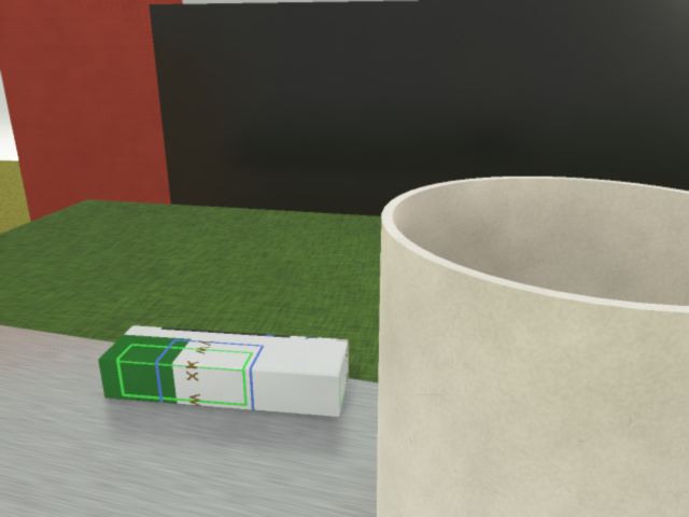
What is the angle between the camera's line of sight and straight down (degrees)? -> 70
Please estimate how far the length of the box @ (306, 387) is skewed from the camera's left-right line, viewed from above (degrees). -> 8
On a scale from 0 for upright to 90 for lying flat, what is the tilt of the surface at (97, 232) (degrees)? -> 90
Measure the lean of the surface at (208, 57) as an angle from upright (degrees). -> 0
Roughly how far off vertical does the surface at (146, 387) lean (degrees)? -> 0
